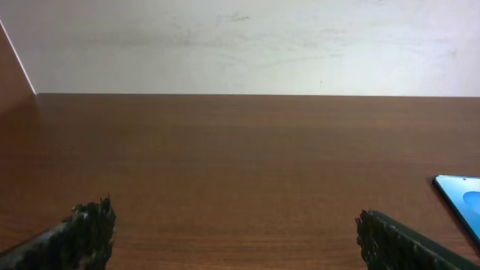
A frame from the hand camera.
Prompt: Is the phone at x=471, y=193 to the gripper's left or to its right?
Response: Should be right.

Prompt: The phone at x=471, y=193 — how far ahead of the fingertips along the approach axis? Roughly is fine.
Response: Close to 19 cm.

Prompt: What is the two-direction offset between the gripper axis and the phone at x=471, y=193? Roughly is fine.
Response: Go 29 cm right and 14 cm down.

